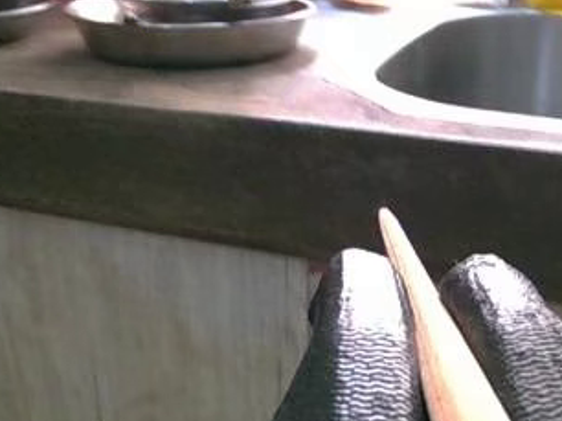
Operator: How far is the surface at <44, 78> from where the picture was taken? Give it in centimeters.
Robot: approx. 51.1 cm
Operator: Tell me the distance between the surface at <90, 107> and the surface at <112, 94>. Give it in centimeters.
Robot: approx. 2.0 cm
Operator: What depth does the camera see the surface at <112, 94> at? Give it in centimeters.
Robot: approx. 46.4 cm
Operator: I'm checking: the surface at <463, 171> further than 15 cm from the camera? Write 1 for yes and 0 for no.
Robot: 1
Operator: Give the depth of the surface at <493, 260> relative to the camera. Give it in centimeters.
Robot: approx. 8.9 cm
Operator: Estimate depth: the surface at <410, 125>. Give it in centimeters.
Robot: approx. 38.8 cm
